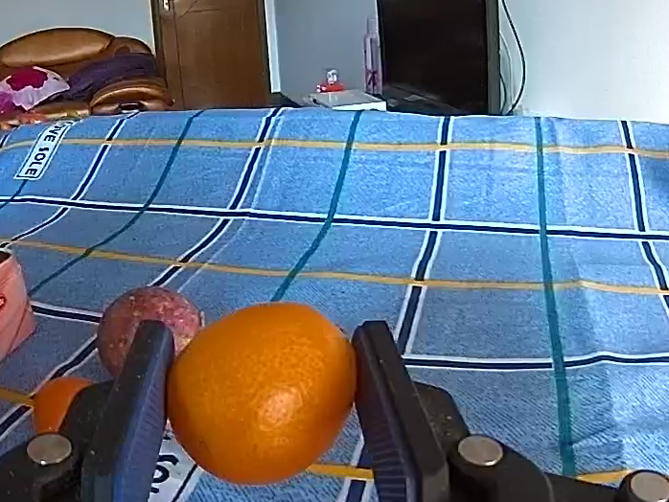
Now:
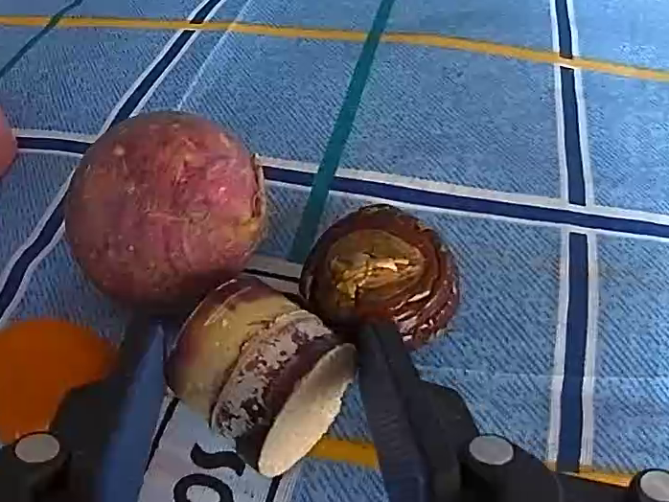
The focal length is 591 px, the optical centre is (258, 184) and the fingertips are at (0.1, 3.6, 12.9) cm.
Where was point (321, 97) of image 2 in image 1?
[253, 303]
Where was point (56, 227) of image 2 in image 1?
[86, 354]
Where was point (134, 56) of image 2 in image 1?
[140, 277]
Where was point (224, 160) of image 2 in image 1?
[184, 308]
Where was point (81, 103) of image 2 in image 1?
[105, 298]
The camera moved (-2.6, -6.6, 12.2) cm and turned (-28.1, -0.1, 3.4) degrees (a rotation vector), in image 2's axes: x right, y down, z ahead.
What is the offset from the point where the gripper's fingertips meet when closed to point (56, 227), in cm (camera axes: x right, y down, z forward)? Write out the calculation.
In image 1: (86, 354)
Lens distortion: too large to triangulate
Depth ≈ 18.0 cm
Right of the camera ≈ -6.5 cm
Down from the camera ≈ 1.4 cm
Offset = (right, down, depth) - fingertips = (-6.5, 1.4, 18.0) - (0.1, 3.6, 12.9) = (-6.6, -2.2, 5.1) cm
Between the fingers? no
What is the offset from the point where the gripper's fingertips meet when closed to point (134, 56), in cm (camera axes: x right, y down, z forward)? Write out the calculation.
In image 1: (140, 277)
Lens distortion: too large to triangulate
Depth ≈ 23.9 cm
Right of the camera ≈ -5.2 cm
Down from the camera ≈ -5.4 cm
Offset = (right, down, depth) - fingertips = (-5.2, -5.4, 23.9) - (0.1, 3.6, 12.9) = (-5.3, -9.0, 11.0) cm
Between the fingers? no
